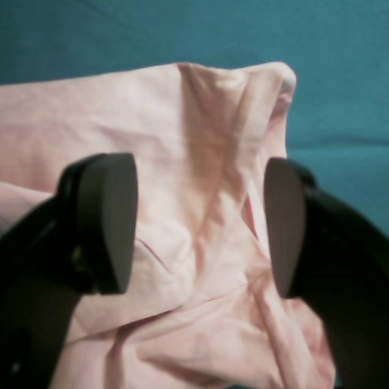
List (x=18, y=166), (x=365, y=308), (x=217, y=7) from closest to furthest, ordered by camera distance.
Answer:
(x=365, y=308) < (x=18, y=166) < (x=217, y=7)

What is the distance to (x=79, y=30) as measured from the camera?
0.22m

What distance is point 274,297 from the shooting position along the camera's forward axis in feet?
0.67

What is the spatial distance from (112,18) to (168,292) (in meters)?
0.18

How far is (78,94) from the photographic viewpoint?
0.635ft

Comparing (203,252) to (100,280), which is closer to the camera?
(100,280)

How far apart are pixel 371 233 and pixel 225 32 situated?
8.33 inches

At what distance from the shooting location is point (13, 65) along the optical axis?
0.20 meters

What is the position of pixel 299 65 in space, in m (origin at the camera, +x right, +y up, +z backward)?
(0.080, 0.099, -0.250)

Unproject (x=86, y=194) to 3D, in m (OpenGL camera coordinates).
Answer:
(-0.027, 0.000, -0.082)

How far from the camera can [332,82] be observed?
255 millimetres

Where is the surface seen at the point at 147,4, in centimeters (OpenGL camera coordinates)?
(-3.3, 13.2, -22.9)

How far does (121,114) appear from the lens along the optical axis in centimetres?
19.7

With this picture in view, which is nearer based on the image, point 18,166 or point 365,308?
point 365,308

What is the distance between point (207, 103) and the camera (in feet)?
0.67

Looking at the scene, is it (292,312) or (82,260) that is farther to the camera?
(292,312)

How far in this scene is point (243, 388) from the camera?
209mm

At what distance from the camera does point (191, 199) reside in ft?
0.68

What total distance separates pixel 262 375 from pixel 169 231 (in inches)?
4.01

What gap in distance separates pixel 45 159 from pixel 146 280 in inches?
3.28

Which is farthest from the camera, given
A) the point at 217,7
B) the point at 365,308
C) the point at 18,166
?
the point at 217,7

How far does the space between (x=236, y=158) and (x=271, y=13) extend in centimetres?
13.7

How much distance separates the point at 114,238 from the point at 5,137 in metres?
0.12
